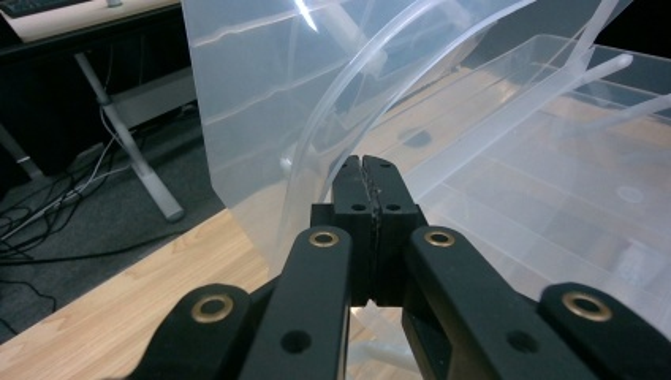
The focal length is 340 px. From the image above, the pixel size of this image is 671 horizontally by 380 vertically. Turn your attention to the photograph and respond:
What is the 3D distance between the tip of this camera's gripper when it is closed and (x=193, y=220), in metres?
1.39

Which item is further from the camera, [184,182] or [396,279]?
[184,182]

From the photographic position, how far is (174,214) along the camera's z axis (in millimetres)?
1358

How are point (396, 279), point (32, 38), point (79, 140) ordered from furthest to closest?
point (79, 140), point (32, 38), point (396, 279)

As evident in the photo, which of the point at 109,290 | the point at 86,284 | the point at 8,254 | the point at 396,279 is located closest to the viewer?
the point at 396,279

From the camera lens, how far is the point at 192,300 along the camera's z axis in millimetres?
61

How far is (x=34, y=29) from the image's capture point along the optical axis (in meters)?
0.83

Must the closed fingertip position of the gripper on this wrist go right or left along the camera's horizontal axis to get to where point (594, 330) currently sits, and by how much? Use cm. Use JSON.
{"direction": "right", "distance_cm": 3.1}

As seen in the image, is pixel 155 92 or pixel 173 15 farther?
pixel 155 92

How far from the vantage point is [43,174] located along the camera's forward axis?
5.394 feet

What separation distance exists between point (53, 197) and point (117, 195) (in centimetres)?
30.9

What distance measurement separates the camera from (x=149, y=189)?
1.48 meters

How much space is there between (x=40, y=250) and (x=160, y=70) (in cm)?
95.0

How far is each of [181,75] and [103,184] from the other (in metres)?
0.62

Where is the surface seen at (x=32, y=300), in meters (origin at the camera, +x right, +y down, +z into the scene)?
(-1.022, 0.369, 1.149)

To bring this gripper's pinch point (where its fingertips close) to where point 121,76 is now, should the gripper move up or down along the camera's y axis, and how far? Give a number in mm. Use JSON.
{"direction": "up", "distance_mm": 522}

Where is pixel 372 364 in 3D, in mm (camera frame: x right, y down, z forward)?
(30, 142, 278)

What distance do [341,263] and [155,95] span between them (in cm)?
165.4

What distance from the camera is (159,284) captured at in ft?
1.16

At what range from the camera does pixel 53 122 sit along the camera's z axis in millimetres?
1586

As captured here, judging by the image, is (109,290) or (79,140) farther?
(79,140)

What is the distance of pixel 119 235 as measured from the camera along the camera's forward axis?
1338 millimetres

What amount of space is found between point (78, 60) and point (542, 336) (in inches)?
61.24

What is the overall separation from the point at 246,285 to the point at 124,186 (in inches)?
58.87

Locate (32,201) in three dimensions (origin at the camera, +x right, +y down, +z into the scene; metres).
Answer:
(-1.349, 0.051, 1.515)

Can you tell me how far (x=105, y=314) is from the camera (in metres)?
0.33

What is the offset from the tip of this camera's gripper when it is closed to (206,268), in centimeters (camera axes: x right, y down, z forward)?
(-14.7, 8.1, 25.3)
